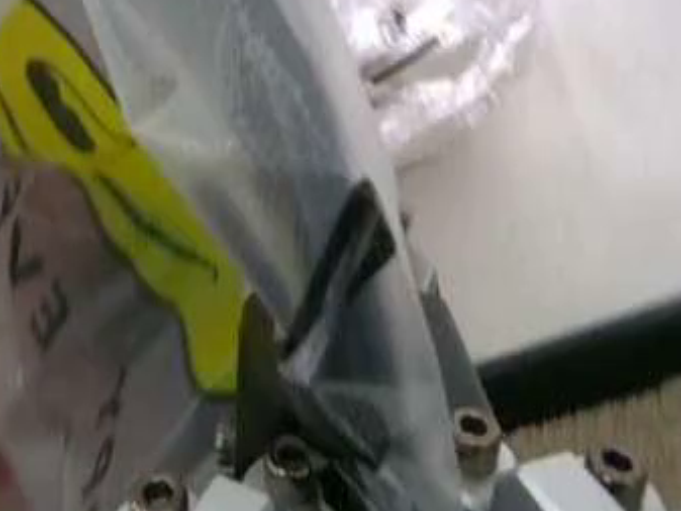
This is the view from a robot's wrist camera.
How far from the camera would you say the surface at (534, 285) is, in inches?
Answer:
I'd say 17.5 inches.
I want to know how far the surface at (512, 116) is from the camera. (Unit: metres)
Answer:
It's roughly 0.400 metres from the lens.
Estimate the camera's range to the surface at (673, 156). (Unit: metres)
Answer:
The depth is 0.405 metres.
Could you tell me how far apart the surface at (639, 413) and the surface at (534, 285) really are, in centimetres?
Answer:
Close to 9.6 centimetres.
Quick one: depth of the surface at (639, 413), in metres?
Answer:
Somewhere near 0.456 metres.
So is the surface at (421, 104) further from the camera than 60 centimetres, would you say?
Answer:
No
